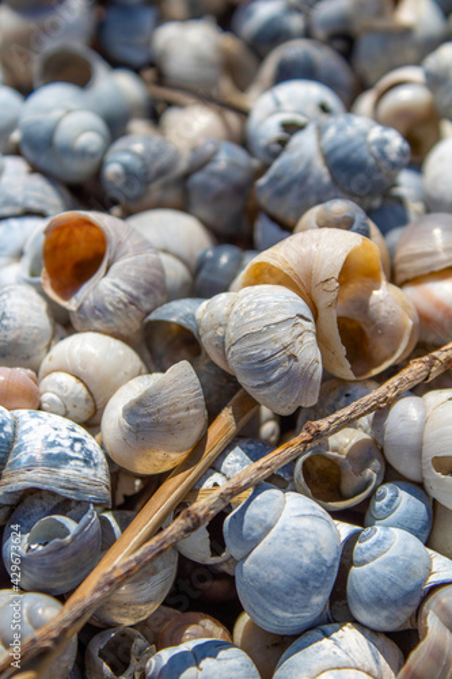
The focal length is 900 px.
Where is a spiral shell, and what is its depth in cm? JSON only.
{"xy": [101, 273], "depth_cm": 17.1}
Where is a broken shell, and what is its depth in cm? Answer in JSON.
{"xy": [155, 420], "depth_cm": 15.0}
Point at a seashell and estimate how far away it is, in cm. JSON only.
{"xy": [341, 299], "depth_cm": 16.6}
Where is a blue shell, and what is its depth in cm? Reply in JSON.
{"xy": [331, 166], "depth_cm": 17.8}
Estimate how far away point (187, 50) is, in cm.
22.0
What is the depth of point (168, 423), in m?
0.15
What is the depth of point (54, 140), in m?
0.19
